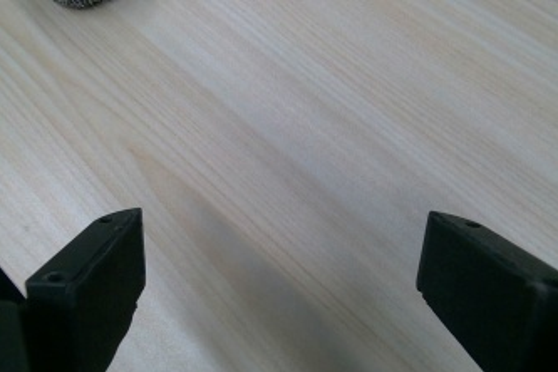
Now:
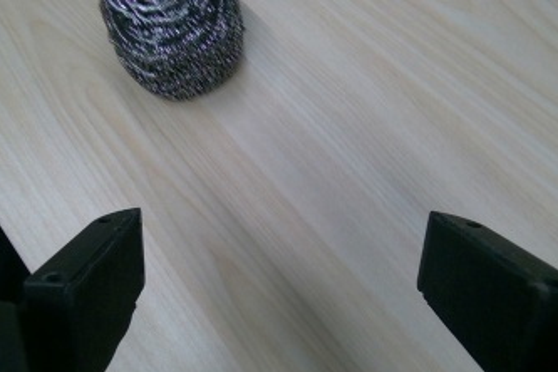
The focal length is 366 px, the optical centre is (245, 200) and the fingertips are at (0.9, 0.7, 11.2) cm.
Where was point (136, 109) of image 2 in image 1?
[43, 22]
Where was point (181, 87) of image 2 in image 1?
out of view
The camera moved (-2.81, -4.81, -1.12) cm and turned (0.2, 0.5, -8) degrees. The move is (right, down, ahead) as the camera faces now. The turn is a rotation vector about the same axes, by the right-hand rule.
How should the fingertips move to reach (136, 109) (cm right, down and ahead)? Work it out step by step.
In image 1: (43, 22)
Lens distortion: small
With the camera's turn undone = (43, 22) rotated by (-0.2, -0.5, 8) degrees = (66, -4)
Shift in y = -4 − 109 = -113 px
Pixels from centre = -4 − 200 = -204 px
Depth = (focal length × move down − pixels from centre × move ahead) ÷ shift = (366 × (-4.81) − (-204) × (-1.12)) ÷ (-113) = (-1760.46 − 228.48) ÷ (-113) = -1988.94 ÷ (-113) = 17.6 cm
Right of the camera = (x − centre x) × depth ÷ focal length = (136 − 245) × 17.6 ÷ 366 = -5.2 cm
Down from the camera = (y − centre y) × depth ÷ focal length = (109 − 200) × 17.6 ÷ 366 = -4.4 cm
From the fingertips = (right, down, depth) − fingertips = (-5.2, -4.4, 17.6) − (0.9, 0.7, 11.2) = (-6.1, -5.1, 6.4) cm
If I closed now, would that point be between the fingertips? no
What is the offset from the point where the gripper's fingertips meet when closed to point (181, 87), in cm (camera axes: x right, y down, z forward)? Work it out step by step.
In image 1: out of view, so can't triangulate
Depth ≈ 15.9 cm
Right of the camera = (x − centre x) × depth ÷ focal length = (181 − 245) × 15.9 ÷ 366 = -2.8 cm
Down from the camera = (y − centre y) × depth ÷ focal length = (87 − 200) × 15.9 ÷ 366 = -4.9 cm
From the fingertips = (right, down, depth) − fingertips = (-2.8, -4.9, 15.9) − (0.9, 0.7, 11.2) = (-3.7, -5.6, 4.7) cm
If I closed now, would that point be between the fingertips? no
